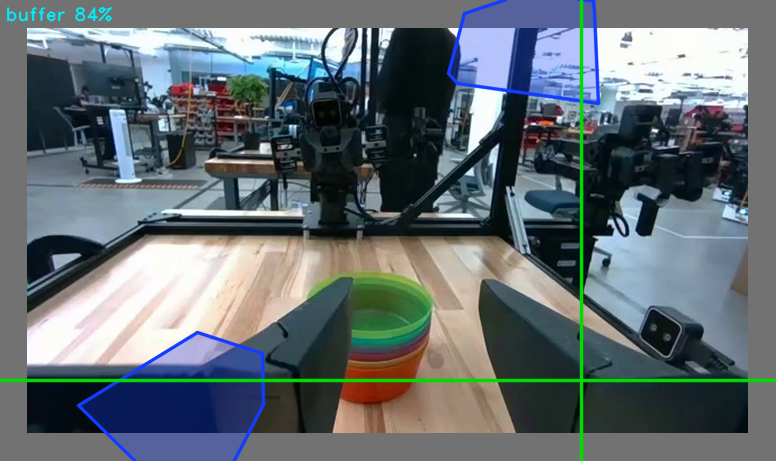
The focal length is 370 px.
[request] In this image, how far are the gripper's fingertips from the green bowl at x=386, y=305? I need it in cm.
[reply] 26.5
